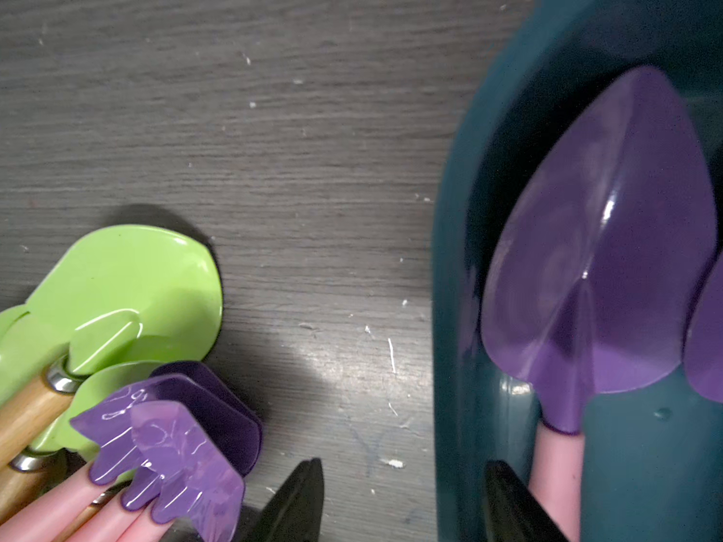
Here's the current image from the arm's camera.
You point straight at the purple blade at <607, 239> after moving 5.5 cm to the right and 5.9 cm up.
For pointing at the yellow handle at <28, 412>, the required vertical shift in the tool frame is down.
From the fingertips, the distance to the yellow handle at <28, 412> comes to 21.2 cm.
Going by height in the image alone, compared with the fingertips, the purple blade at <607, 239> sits higher.
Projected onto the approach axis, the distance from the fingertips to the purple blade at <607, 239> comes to 2.5 cm.
